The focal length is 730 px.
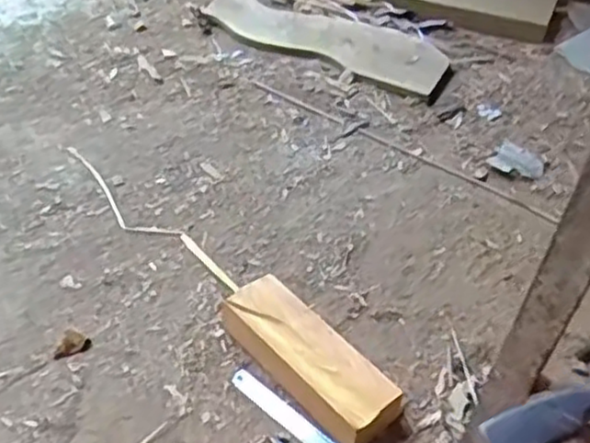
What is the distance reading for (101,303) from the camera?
0.861m

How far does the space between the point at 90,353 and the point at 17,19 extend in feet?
2.520

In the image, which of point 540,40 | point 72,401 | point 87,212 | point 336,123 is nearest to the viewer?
point 72,401

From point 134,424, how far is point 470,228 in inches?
19.15

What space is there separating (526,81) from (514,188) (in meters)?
0.260

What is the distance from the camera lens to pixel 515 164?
1039mm

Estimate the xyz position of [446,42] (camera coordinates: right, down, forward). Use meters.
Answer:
(0.260, -0.308, 1.249)

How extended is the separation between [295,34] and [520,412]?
3.135 feet

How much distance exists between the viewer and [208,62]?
1200 mm

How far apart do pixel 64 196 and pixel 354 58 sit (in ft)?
1.679

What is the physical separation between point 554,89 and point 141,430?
82.2 cm

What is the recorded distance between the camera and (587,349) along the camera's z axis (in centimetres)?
80.9

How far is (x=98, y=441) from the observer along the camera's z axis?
0.734 metres

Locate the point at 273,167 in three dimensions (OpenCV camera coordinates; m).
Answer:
(-0.030, -0.076, 1.026)

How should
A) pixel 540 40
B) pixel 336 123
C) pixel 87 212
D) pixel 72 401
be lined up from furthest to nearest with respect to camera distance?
pixel 540 40, pixel 336 123, pixel 87 212, pixel 72 401

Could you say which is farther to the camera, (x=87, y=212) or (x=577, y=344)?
(x=87, y=212)

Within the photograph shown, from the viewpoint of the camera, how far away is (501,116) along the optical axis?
1120mm

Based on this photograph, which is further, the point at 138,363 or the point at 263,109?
the point at 263,109

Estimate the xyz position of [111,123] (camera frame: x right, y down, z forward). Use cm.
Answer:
(-27.7, -14.8, 110.2)

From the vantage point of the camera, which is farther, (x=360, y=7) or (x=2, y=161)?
(x=360, y=7)

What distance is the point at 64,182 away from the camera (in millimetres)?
1001

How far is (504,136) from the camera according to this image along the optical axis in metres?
1.090

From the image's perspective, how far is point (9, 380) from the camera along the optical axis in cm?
77.8
